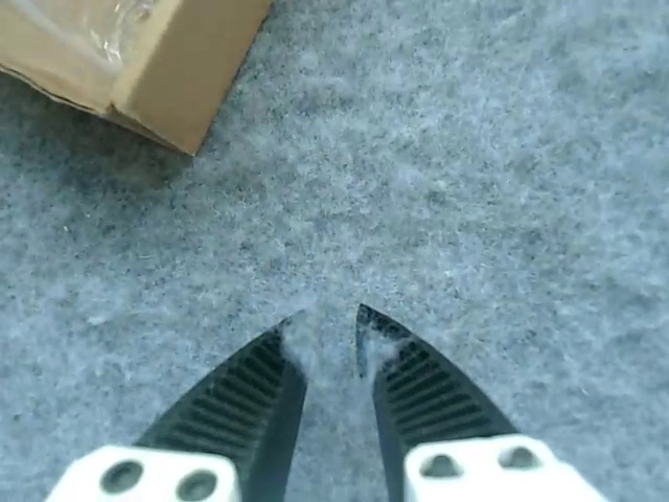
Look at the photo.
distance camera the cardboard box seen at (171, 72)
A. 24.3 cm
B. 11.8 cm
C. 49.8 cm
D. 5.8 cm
B.

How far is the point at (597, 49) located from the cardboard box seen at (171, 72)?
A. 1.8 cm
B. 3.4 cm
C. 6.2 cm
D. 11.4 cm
D.

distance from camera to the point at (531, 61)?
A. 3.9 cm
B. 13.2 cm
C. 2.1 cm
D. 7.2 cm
B.

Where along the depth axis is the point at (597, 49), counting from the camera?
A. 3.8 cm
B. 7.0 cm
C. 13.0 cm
C.

